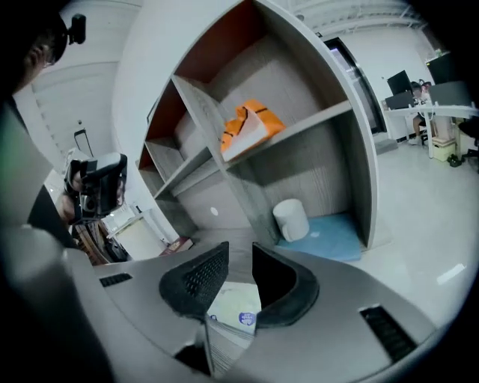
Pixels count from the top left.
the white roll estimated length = 11.5 centimetres.
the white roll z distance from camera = 25.8 centimetres.
